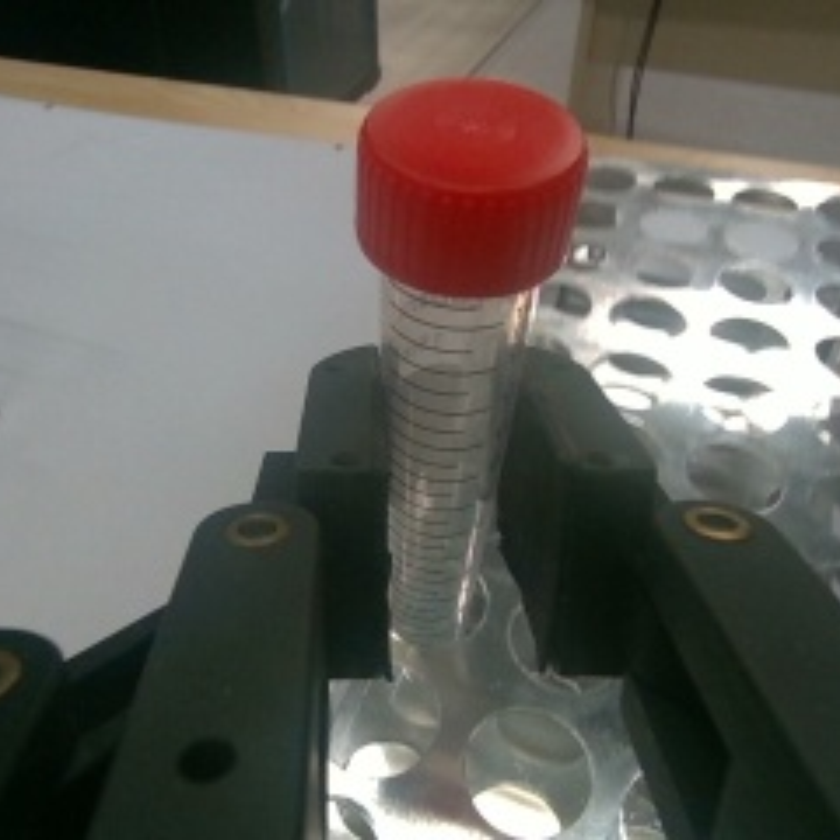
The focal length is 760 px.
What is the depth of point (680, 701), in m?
0.069
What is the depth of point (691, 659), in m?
0.063
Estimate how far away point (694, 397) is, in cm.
16.9
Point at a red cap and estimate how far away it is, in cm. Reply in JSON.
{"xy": [474, 155], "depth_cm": 6.0}
